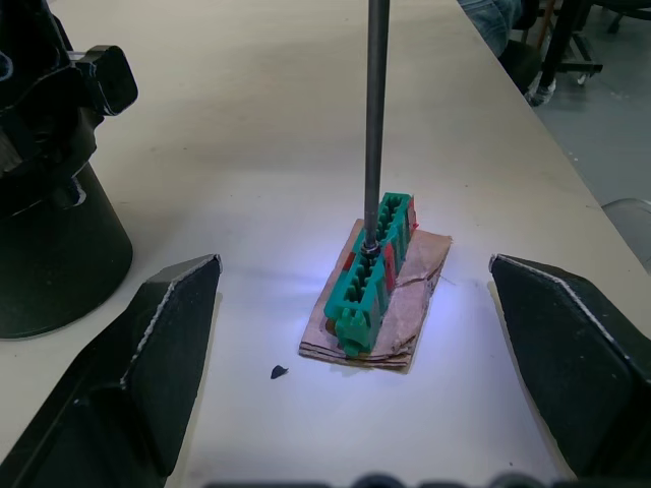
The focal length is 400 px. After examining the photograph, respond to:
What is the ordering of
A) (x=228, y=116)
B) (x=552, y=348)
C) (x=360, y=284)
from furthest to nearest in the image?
(x=228, y=116) → (x=360, y=284) → (x=552, y=348)

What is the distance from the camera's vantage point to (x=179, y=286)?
8.1cm

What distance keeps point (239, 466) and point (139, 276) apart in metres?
0.063

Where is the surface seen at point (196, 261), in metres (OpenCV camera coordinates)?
(-0.031, 0.005, 0.096)

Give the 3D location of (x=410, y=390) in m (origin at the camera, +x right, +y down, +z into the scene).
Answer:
(0.018, 0.033, 0.087)

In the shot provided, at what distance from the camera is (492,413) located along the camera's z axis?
8.3 cm

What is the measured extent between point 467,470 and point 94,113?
4.22 inches

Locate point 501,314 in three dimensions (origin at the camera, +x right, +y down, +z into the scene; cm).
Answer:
(4.4, 1.8, 10.1)

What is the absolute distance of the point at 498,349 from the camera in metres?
0.094

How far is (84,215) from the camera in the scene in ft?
0.329

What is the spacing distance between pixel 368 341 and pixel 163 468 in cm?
4.7

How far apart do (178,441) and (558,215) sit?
122 mm

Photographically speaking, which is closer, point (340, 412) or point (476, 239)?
point (340, 412)

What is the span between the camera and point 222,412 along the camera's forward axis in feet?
0.278

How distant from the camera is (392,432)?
8.0cm

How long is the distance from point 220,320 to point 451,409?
5.8 centimetres

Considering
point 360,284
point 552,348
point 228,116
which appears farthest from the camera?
point 228,116

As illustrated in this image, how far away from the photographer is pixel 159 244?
12.3 centimetres

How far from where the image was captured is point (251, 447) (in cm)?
7.9

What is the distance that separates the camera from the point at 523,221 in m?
0.123

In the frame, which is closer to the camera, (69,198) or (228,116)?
(69,198)

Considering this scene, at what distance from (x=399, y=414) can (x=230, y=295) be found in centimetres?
5.3

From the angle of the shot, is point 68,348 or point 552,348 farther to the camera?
point 68,348
